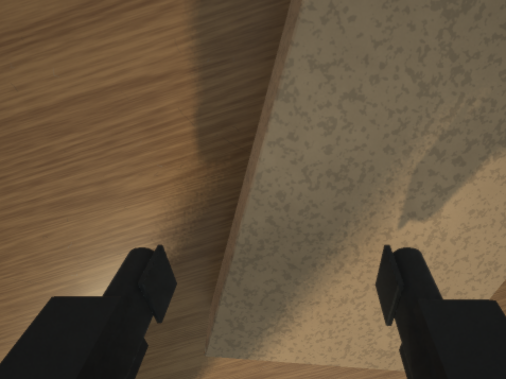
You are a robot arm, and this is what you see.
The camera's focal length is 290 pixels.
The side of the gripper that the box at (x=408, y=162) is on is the right.
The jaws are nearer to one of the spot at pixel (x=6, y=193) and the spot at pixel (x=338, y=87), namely the spot at pixel (x=338, y=87).
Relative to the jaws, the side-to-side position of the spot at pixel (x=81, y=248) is 10.0 cm left.
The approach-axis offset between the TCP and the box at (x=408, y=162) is 2.0 cm.
